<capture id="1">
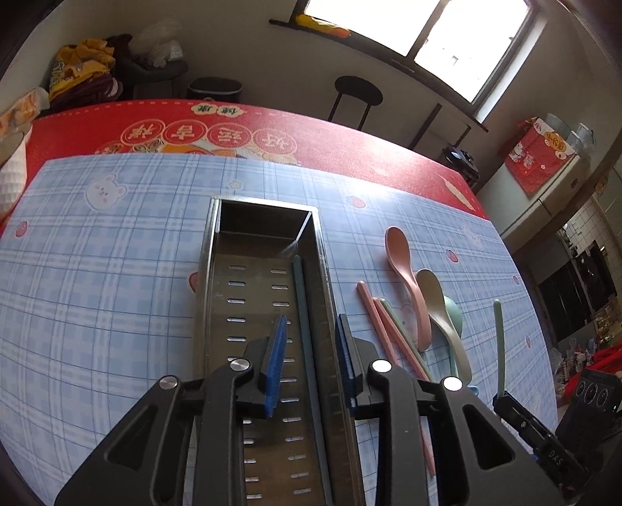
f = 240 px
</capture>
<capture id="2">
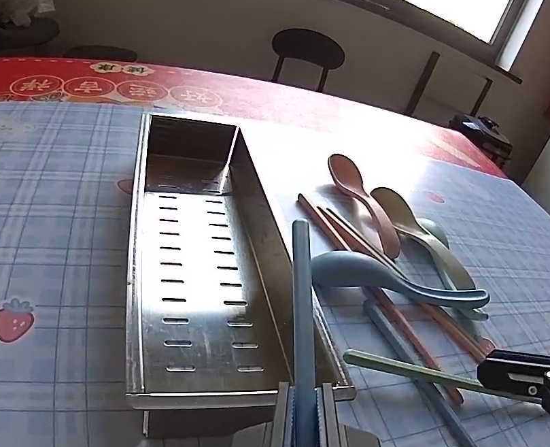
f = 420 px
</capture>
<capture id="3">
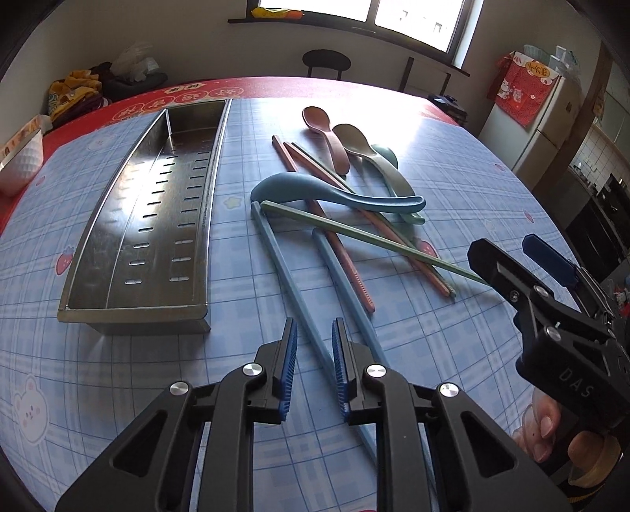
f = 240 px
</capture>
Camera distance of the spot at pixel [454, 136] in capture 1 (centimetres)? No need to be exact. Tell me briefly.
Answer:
I'd estimate 126cm.
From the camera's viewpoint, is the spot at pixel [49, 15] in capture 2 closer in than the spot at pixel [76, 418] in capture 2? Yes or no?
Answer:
No
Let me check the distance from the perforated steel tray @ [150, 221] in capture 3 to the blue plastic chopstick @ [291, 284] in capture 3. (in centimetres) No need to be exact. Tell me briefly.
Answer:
Close to 13cm.
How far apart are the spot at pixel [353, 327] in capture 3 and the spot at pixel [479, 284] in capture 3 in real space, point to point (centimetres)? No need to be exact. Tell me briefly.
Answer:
~13cm
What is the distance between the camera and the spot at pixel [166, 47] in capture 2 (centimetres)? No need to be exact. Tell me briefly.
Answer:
125cm from the camera.
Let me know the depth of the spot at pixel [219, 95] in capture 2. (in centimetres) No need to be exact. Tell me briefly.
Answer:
Approximately 57cm.
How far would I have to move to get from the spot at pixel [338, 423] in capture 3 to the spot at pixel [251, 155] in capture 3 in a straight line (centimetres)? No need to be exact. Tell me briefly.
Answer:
Roughly 25cm in a straight line.
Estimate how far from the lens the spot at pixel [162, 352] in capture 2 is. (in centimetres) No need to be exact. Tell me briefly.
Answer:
Roughly 21cm from the viewpoint.
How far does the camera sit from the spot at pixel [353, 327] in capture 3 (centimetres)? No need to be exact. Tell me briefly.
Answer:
Looks like 14cm.
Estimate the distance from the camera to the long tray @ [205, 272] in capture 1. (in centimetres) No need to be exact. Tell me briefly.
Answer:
The long tray @ [205, 272] in capture 1 sits about 15cm away.
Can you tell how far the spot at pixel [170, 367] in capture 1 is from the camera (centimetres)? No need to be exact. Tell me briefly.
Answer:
Looks like 14cm.
